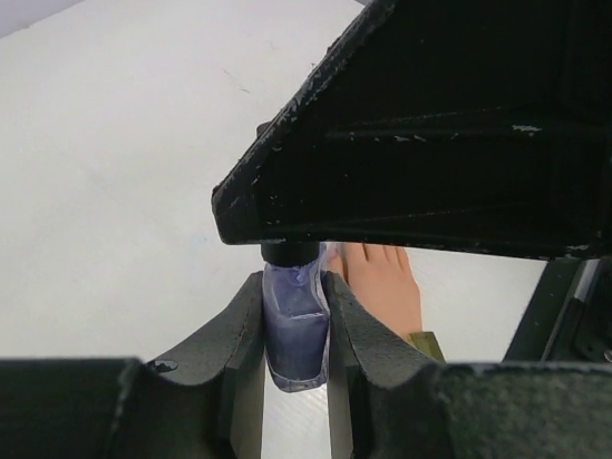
**Question:** What's the as-the-crow-flies distance from the small purple bottle at x=295, y=331 to pixel x=217, y=435? Measure in cm. Just the number.
**Answer:** 4.1

**Question:** Of pixel x=89, y=289 and the small purple bottle at x=295, y=331, which lies nearer to the camera?
**Answer:** small purple bottle at x=295, y=331

**Question:** Pixel x=94, y=136 nearer to the lens than pixel x=609, y=91? (Y/N)
**Answer:** N

**Question:** Ranking pixel x=217, y=435 and pixel x=15, y=38 by distance from the camera, which comes out farther?
**Answer:** pixel x=15, y=38

**Question:** distance from camera to pixel x=278, y=342? Measure in cm. Just the number.
**Answer:** 11.1

**Question:** How far is pixel x=575, y=231 from me, looking through this camera? Measure in cm. Just the number.
**Answer:** 8.0

**Question:** How far is pixel x=94, y=136 from pixel x=89, y=289? Measure in cm. Just the number.
**Answer:** 18.8

